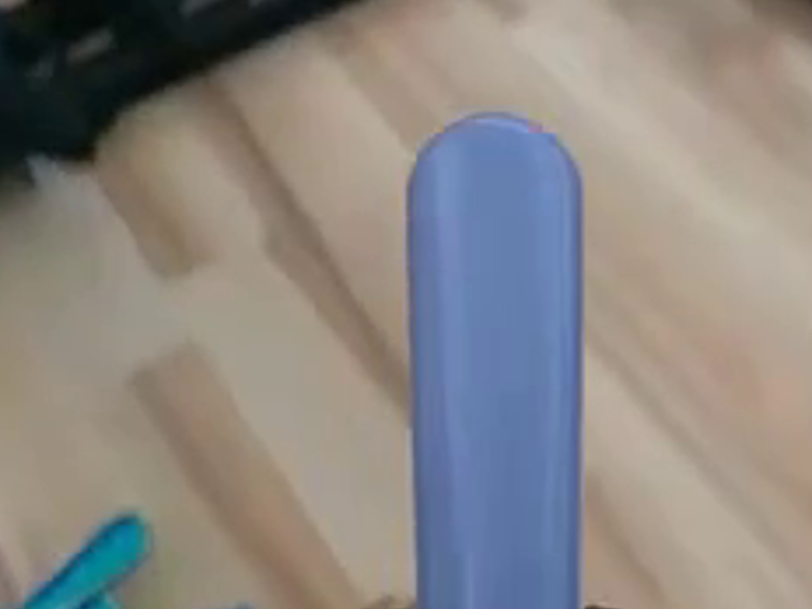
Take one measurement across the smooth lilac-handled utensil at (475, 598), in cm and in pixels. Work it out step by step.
True size ≈ 1.4 cm
Edges: (418, 598), (579, 598)
Apparent size = 579 − 418 = 161 px
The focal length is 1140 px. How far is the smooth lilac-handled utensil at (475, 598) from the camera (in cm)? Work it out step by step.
Distance from the camera = focal length × true size / apparent size = 1140 × 1.4 / 161 = 9.9 cm
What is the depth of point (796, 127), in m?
0.438
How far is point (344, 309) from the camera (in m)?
0.412
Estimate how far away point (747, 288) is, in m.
0.399
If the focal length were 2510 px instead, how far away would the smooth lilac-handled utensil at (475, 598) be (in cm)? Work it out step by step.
Distance from the camera = focal length × true size / apparent size = 2510 × 1.4 / 161 = 21.8 cm
